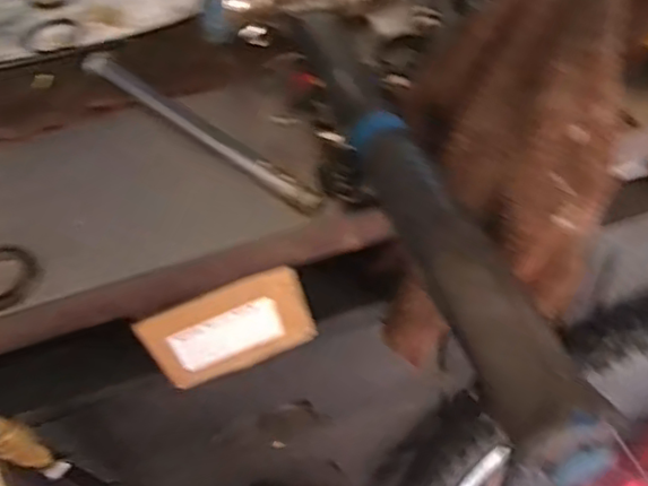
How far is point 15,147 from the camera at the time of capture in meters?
0.43

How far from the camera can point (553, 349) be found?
255mm

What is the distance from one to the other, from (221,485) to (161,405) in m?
0.19

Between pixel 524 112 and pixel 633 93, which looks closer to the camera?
pixel 524 112

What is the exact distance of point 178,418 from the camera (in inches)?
21.26

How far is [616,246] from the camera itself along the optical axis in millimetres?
496

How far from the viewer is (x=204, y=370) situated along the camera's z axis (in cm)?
43.6

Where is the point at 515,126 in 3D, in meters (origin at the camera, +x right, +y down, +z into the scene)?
(0.093, -0.057, 0.332)

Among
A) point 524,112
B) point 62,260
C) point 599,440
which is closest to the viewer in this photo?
point 599,440

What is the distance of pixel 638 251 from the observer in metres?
0.51

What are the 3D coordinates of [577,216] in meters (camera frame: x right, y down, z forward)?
(0.124, -0.013, 0.332)

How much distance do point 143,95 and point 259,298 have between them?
0.15 meters

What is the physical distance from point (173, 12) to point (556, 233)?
12.01 inches

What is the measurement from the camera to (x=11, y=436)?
1.357 ft

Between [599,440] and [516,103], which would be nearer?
[599,440]

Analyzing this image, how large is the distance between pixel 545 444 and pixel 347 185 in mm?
167

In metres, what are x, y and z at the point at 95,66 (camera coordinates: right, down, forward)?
(-0.139, -0.109, 0.448)

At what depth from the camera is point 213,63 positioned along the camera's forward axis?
1.504 feet

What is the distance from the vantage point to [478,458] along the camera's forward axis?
2.077 feet

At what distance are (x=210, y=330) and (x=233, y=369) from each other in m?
0.05

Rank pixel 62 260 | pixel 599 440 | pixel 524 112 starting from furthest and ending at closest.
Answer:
pixel 62 260 > pixel 524 112 > pixel 599 440

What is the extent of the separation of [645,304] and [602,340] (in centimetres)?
4.5
